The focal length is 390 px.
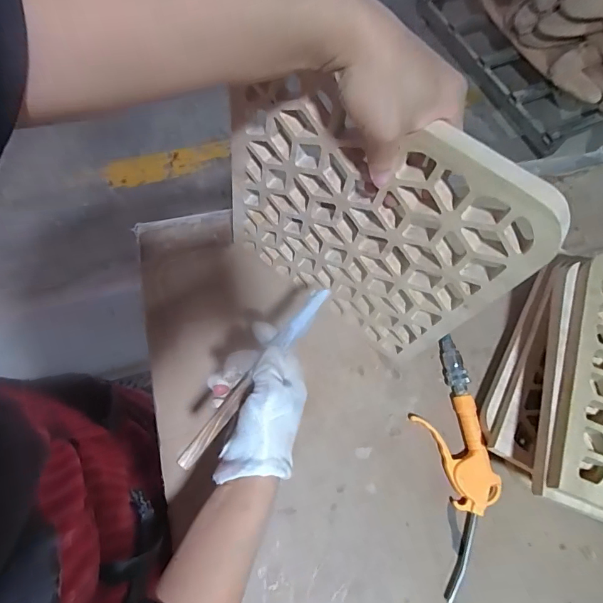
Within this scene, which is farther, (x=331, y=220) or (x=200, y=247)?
(x=200, y=247)

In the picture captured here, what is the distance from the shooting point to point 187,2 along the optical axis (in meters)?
0.204

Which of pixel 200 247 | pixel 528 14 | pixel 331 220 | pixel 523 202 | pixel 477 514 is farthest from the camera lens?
pixel 528 14

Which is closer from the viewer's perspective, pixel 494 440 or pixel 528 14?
pixel 494 440

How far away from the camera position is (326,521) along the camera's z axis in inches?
17.52

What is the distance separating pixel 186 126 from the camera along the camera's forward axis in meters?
1.947

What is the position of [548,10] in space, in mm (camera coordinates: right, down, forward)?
(1120, -1320, 1893)

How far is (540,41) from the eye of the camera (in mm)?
1994

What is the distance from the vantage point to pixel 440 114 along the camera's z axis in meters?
0.263

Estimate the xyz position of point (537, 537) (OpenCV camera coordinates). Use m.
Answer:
(0.283, 0.284, 0.468)

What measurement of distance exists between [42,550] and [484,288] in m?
0.347

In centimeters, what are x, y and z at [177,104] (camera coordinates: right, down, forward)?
(-60.3, -94.3, 189.8)

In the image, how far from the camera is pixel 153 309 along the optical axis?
0.519 m

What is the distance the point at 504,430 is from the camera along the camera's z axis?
1.484 feet

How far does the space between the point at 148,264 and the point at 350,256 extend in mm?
296

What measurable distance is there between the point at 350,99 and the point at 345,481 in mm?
404

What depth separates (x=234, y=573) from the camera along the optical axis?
0.902ft

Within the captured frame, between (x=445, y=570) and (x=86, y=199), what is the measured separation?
6.316 ft

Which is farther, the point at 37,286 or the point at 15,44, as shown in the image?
the point at 37,286

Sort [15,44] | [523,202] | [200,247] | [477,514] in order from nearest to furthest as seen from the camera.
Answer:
[15,44]
[523,202]
[477,514]
[200,247]

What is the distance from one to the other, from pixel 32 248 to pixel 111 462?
1690 millimetres

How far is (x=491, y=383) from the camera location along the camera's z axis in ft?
1.670

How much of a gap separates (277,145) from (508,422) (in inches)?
15.67
